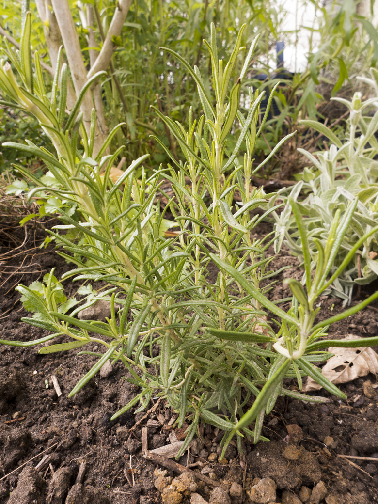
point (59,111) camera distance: 16 centimeters
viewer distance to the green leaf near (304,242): 14 centimeters
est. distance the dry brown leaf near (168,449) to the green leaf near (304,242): 17 centimeters
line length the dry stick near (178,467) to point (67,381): 10 centimeters
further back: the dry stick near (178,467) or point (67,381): Point (67,381)
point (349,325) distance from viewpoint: 33 centimeters
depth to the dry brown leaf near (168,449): 25 centimeters
